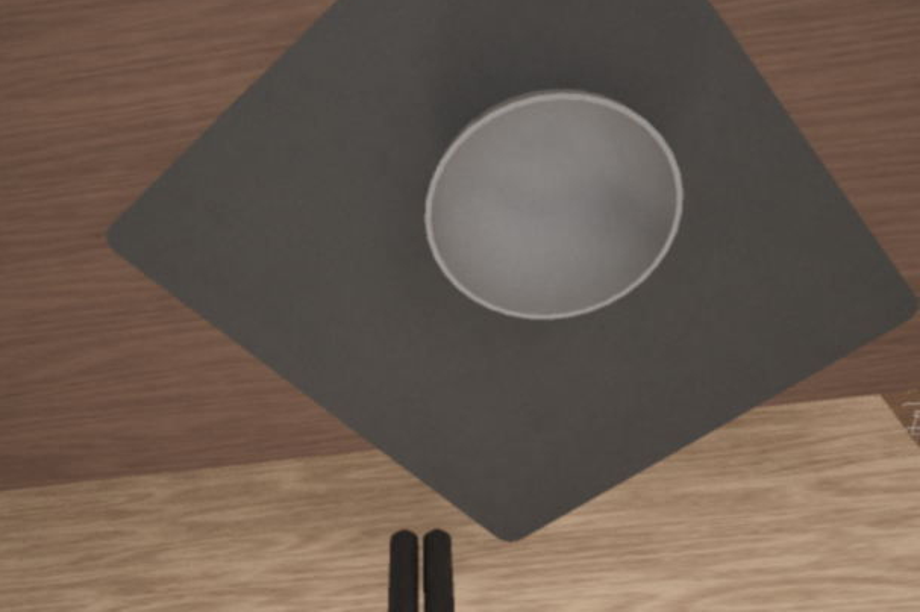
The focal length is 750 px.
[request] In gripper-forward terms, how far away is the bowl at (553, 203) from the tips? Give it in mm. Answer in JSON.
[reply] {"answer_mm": 321}
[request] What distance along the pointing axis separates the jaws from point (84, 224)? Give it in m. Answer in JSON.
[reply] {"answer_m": 0.331}
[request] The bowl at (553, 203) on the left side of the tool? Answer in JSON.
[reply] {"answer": false}
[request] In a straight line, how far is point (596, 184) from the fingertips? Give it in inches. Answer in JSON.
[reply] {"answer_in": 13.7}
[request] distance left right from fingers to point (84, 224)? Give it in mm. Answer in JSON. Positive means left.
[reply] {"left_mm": 208}
